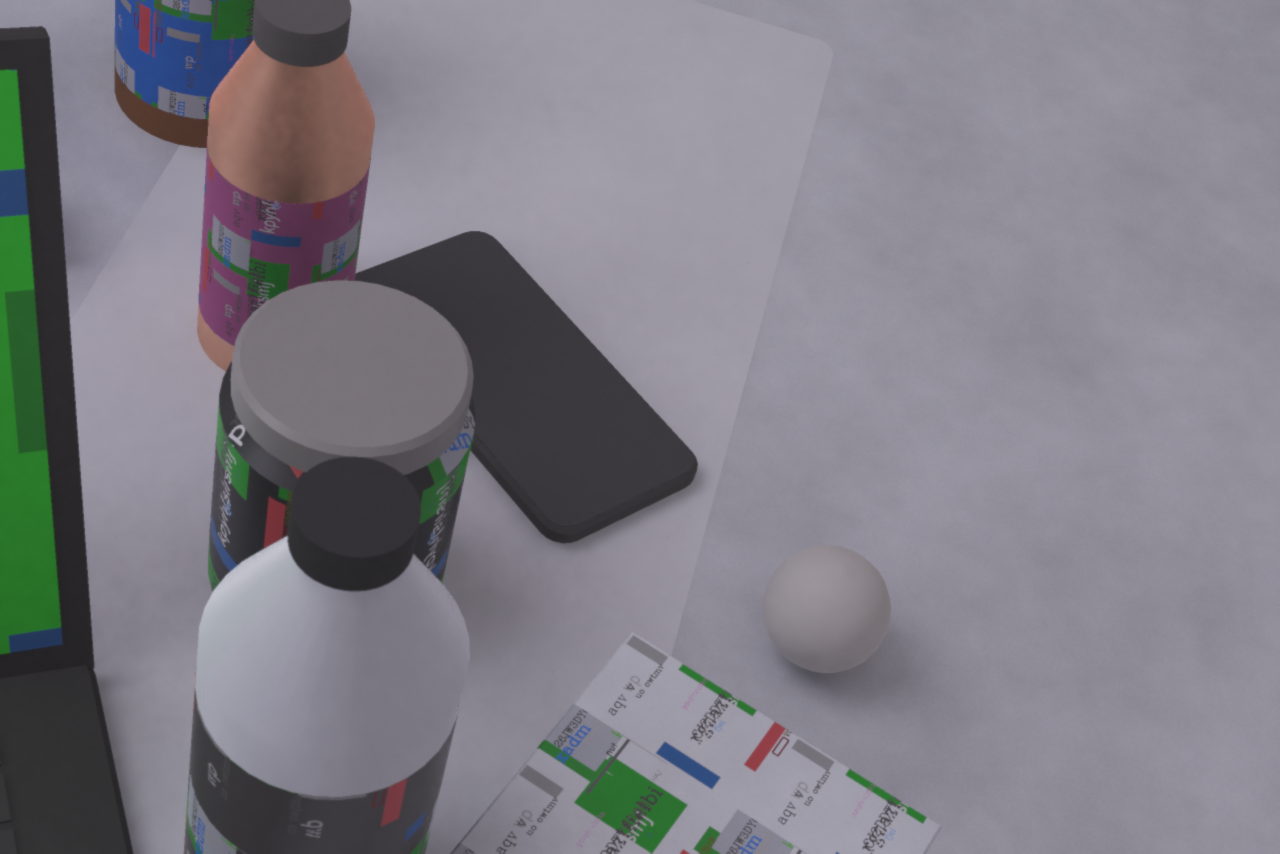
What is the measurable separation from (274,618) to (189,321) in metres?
0.283

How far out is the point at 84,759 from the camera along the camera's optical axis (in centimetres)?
60.5

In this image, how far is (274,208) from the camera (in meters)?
0.669

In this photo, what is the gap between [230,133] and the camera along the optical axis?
0.657 meters

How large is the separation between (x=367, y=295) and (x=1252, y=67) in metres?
0.546

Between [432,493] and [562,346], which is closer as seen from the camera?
[432,493]

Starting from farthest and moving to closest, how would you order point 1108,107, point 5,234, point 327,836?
1. point 1108,107
2. point 5,234
3. point 327,836

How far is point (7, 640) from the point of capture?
0.612m

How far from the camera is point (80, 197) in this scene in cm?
77.6

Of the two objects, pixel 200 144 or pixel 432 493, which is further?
pixel 200 144

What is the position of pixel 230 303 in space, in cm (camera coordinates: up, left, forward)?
(4.3, 14.1, 70.7)

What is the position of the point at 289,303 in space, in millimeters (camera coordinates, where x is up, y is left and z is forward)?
(37, 105, 614)

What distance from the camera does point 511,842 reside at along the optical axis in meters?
0.577

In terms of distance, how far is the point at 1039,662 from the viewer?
71.8 centimetres

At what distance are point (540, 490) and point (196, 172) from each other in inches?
7.94

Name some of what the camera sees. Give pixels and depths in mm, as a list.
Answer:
- phone (543, 393): 744 mm

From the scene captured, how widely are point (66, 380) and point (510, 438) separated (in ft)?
0.618

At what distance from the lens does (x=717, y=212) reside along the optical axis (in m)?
0.842
